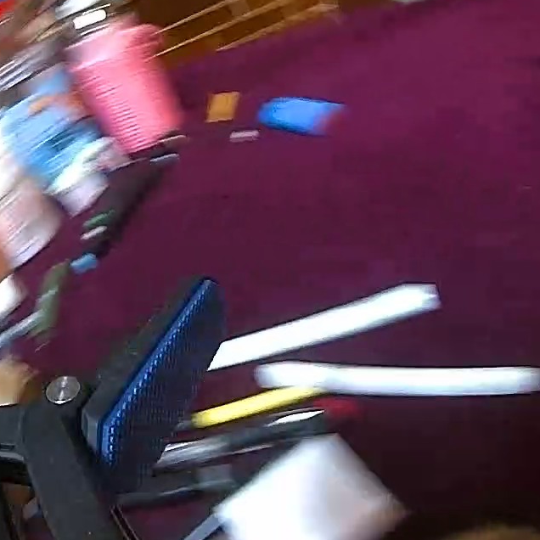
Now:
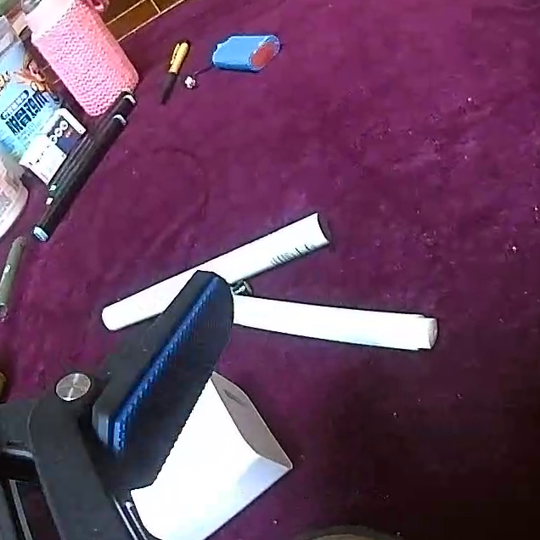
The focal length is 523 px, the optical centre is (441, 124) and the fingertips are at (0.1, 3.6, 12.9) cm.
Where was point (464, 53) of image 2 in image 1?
[525, 148]
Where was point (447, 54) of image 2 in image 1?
[509, 146]
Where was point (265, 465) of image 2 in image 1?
[367, 502]
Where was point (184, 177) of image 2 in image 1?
[245, 228]
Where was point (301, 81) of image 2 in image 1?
[368, 153]
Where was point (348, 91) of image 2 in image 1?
[418, 169]
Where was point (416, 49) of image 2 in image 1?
[480, 138]
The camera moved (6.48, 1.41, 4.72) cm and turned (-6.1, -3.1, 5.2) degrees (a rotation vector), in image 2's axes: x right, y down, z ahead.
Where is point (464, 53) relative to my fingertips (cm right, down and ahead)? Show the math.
In image 1: (525, 148)
Lens distortion: small
Corrected for the turn = (525, 148) rotated by (6.1, 3.1, -5.2) degrees = (554, 83)
Disparity in x = 554 − 464 = 90 px
Pixels from centre = 554 − 441 = 113 px
Depth = (focal length × move right − pixels from centre × move ahead) ÷ disparity = (523 × 6.48 − 113 × 4.72) ÷ 90 = (3389.04 − 533.36) ÷ 90 = 2855.68 ÷ 90 = 31.7 cm
Right of the camera = (x − centre x) × depth ÷ focal length = (464 − 441) × 31.7 ÷ 523 = 1.4 cm
Down from the camera = (y − centre y) × depth ÷ focal length = (53 − 124) × 31.7 ÷ 523 = -4.3 cm
From the fingertips = (right, down, depth) − fingertips = (1.4, -4.3, 31.7) − (0.1, 3.6, 12.9) = (1.3, -7.9, 18.8) cm
Between the fingers? no
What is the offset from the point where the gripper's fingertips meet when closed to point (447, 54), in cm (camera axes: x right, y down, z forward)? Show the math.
In image 1: (509, 146)
Lens distortion: small
Corrected for the turn = (509, 146) rotated by (6.1, 3.1, -5.2) degrees = (537, 83)
Disparity in x = 537 − 447 = 90 px
Pixels from centre = 537 − 441 = 96 px
Depth = (focal length × move right − pixels from centre × move ahead) ÷ disparity = (523 × 6.48 − 96 × 4.72) ÷ 90 = (3389.04 − 453.12) ÷ 90 = 2935.92 ÷ 90 = 32.6 cm
Right of the camera = (x − centre x) × depth ÷ focal length = (447 − 441) × 32.6 ÷ 523 = 0.4 cm
Down from the camera = (y − centre y) × depth ÷ focal length = (54 − 124) × 32.6 ÷ 523 = -4.4 cm
From the fingertips = (right, down, depth) − fingertips = (0.4, -4.4, 32.6) − (0.1, 3.6, 12.9) = (0.3, -8.0, 19.7) cm
Between the fingers? no
